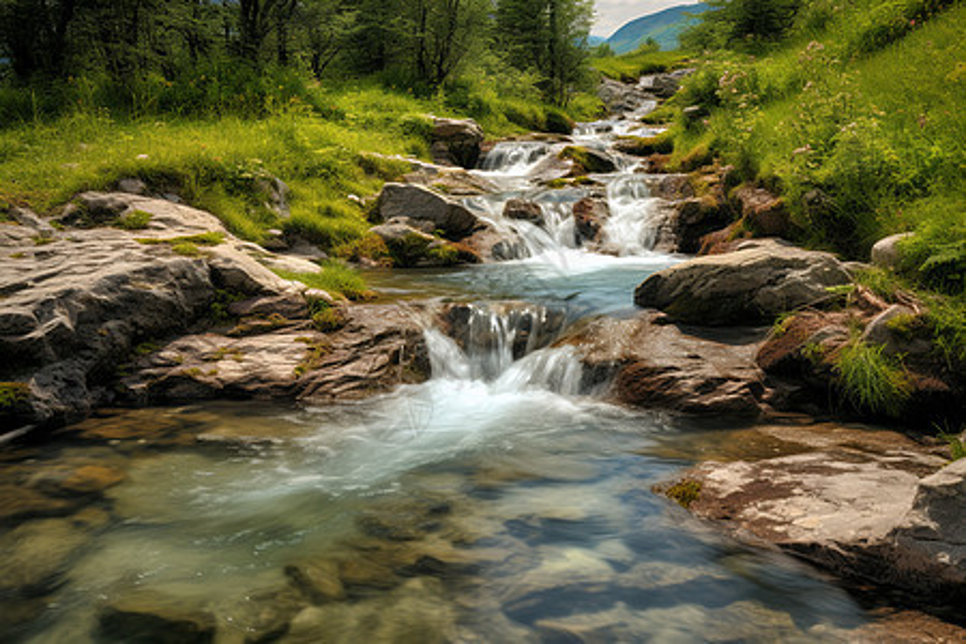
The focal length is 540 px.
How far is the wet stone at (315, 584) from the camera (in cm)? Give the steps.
Endpoints: (285, 572), (339, 572)
Actual size ≈ 31.1 cm
Size in the image = 339 - 285 = 54 px
Depth = focal length × actual size / size in the image = 540 × 31.1 / 54 = 311.0 cm
